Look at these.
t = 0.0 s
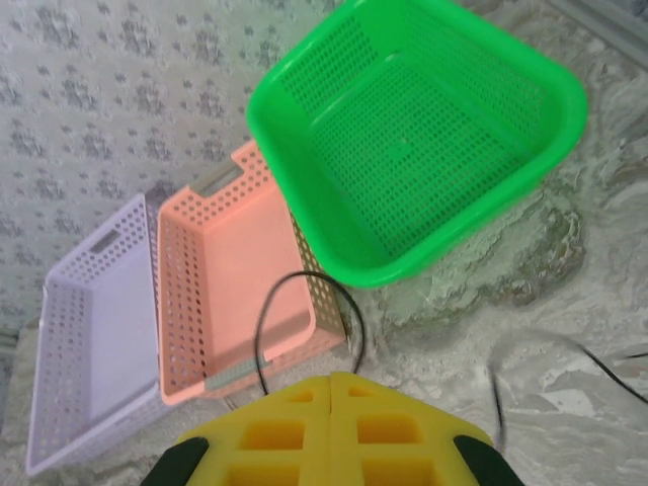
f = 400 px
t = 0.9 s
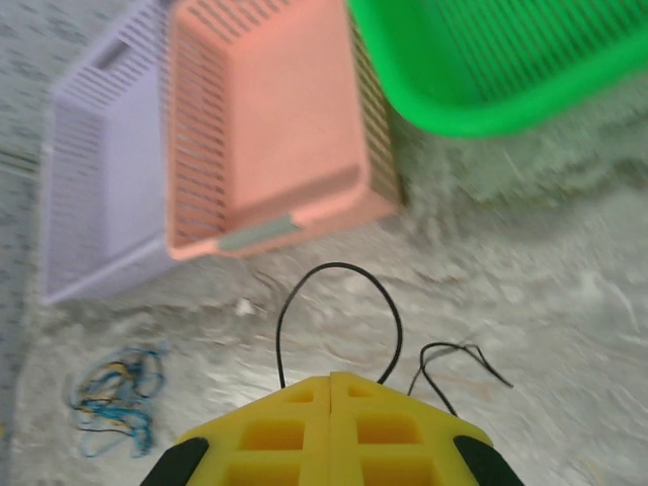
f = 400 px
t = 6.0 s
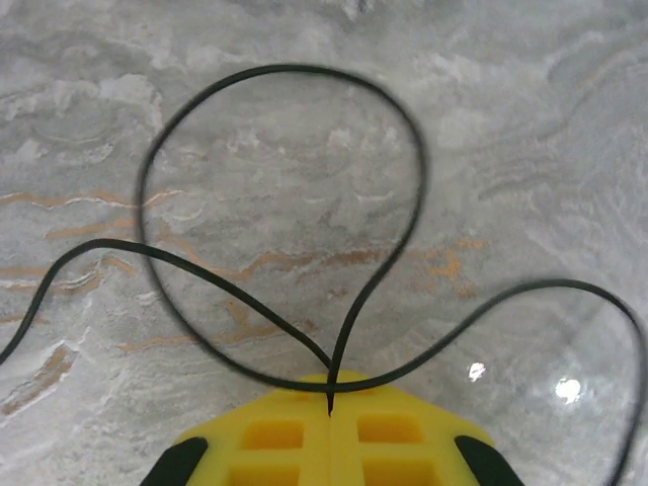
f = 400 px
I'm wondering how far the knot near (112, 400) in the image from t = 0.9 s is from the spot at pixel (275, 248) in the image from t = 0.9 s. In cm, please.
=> 31.2
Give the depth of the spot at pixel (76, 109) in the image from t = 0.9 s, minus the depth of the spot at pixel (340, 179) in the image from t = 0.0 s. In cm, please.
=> 7.9
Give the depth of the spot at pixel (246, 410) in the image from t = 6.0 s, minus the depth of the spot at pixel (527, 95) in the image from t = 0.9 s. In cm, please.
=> -12.8
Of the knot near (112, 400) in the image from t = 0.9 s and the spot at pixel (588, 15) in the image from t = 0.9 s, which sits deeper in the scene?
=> knot near (112, 400) in the image from t = 0.9 s
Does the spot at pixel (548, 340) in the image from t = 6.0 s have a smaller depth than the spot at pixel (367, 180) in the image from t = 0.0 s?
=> Yes.
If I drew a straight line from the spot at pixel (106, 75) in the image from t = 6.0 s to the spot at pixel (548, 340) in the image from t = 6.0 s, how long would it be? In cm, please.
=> 12.2
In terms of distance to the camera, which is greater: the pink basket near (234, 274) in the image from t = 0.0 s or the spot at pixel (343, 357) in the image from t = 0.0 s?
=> pink basket near (234, 274) in the image from t = 0.0 s
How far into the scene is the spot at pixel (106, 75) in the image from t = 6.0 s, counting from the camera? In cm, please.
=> 9.2
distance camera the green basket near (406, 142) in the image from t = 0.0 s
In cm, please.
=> 49.3
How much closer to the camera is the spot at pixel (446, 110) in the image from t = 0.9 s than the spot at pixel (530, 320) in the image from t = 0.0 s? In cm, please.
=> 12.8
